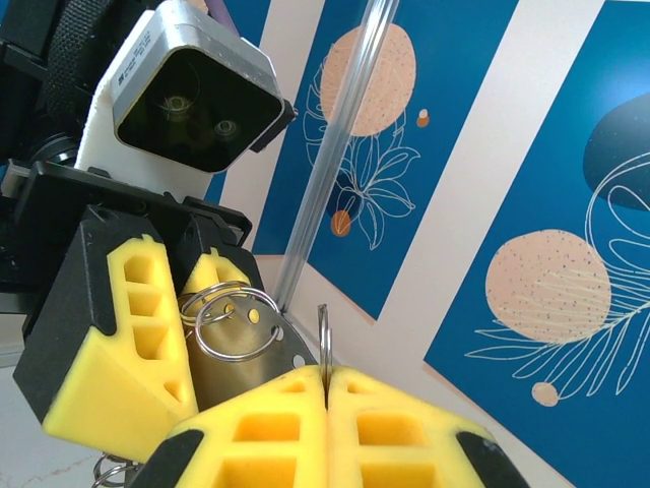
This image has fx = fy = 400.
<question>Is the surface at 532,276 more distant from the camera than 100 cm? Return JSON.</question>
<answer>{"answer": false}</answer>
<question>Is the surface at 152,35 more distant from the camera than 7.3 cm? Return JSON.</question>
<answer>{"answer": true}</answer>
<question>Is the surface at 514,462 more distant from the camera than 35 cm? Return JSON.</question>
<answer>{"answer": true}</answer>
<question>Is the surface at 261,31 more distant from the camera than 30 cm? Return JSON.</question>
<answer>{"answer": true}</answer>
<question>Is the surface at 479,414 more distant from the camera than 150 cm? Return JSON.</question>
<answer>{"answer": false}</answer>
